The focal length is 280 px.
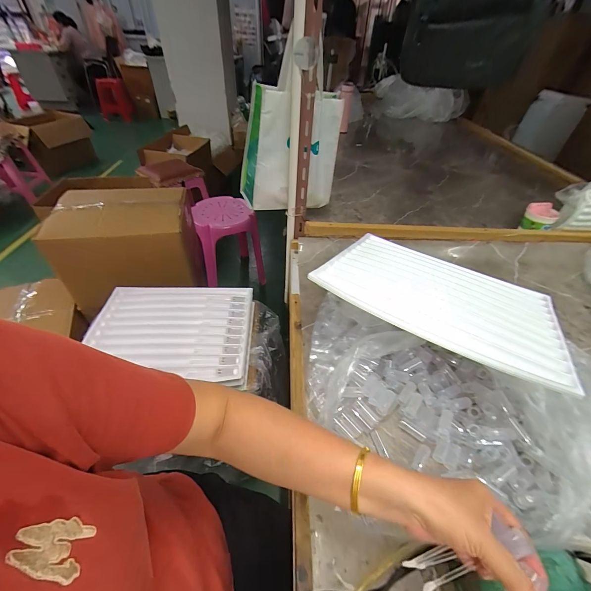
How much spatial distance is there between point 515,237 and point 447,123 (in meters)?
1.339

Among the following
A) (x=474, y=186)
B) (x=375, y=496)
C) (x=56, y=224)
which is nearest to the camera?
(x=375, y=496)

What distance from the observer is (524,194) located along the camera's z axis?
3.593 ft

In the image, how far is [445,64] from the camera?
509mm

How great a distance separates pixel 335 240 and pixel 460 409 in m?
0.520

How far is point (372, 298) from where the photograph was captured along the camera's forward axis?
466 mm

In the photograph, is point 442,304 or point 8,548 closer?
point 8,548

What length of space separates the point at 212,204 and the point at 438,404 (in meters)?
1.410

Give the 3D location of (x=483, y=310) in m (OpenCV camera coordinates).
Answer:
(0.321, 0.026, 0.482)

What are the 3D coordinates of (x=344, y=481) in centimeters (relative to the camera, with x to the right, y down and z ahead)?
(4.7, 18.0, 27.2)

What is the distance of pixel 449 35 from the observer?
450 millimetres

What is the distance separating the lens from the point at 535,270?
777mm

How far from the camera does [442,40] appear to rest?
0.461 meters

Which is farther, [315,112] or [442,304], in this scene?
[315,112]

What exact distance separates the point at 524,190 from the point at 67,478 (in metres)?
1.497

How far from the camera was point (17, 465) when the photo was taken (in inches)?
6.15

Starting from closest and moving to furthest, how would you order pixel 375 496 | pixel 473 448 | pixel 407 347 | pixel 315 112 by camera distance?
pixel 375 496 → pixel 473 448 → pixel 407 347 → pixel 315 112

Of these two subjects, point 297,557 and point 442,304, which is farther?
point 442,304

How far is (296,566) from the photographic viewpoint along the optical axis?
316 mm

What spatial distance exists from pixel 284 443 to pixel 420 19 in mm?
657

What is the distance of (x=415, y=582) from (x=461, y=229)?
78.7 centimetres

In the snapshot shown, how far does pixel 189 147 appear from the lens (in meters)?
2.249

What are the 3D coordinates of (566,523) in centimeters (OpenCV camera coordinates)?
(28.9, 24.3, 30.0)
